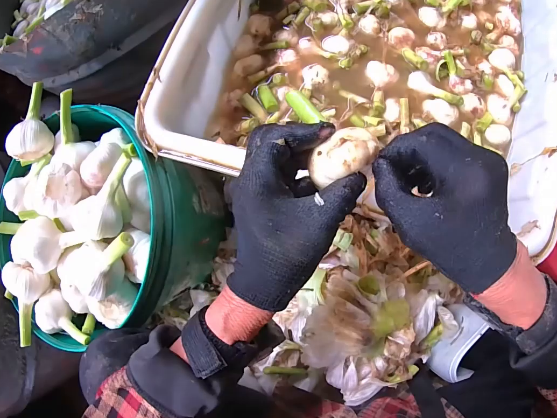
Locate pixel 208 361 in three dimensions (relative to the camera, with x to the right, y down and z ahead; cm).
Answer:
(-5.0, 10.0, 20.4)

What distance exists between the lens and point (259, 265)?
207 mm

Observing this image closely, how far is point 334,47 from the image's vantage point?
454 mm

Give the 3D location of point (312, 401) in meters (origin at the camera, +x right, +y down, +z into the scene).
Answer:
(0.038, 0.247, 0.374)

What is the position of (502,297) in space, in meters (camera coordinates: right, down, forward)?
(0.149, 0.055, 0.178)

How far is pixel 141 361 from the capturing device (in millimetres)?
205

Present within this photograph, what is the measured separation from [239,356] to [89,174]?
243mm

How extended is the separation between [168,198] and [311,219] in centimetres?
20.1

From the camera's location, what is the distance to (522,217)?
31.8 centimetres

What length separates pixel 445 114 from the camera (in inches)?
16.61

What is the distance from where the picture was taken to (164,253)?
13.41 inches

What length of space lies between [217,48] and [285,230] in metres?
0.337

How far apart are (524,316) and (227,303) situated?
0.686 feet

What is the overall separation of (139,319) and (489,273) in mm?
340

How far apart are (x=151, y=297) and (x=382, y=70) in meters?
0.434

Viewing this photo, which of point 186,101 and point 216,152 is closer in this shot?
point 216,152

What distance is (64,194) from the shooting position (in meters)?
0.298

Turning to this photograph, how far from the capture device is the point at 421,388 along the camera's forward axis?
0.365m

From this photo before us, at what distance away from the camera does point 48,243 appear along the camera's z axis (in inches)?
11.83
